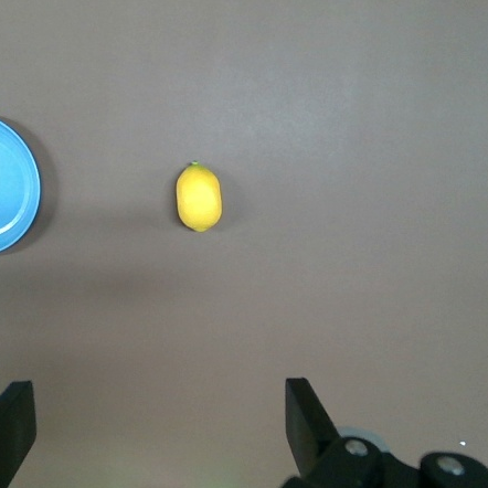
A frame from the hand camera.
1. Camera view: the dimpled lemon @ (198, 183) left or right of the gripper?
right
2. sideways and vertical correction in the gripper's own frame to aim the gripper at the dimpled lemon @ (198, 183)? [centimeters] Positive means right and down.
2.5, -7.3
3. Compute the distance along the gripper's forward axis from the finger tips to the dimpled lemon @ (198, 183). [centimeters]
38.4
